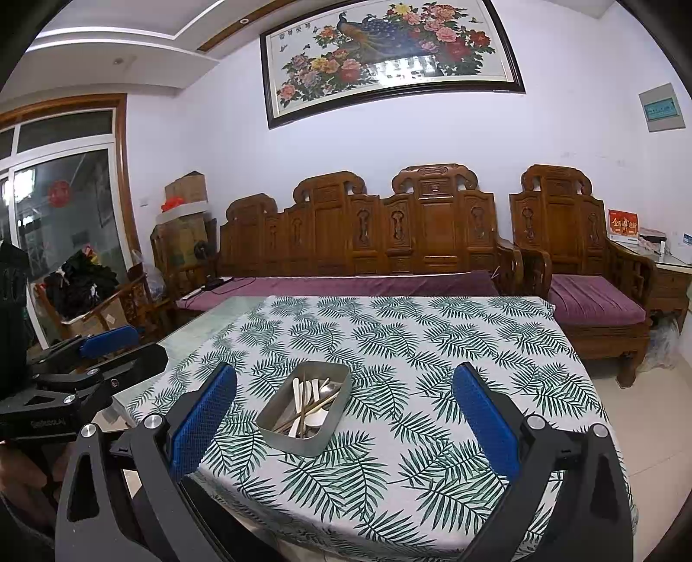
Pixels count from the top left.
estimated depth of pixel [264, 340] - 0.81 metres
estimated depth of pixel [394, 413] - 0.46 metres
camera-to-pixel [238, 278] distance - 2.07 metres
point-to-point distance pixel [421, 474]–pixel [394, 413] - 0.15 metres
point-to-point distance pixel [127, 185]–pixel [505, 148] - 2.91 metres
pixel [421, 474] depth value - 0.32 metres
range pixel [264, 340] to pixel [238, 278] - 1.43 metres
pixel [197, 308] z-depth - 1.54 metres
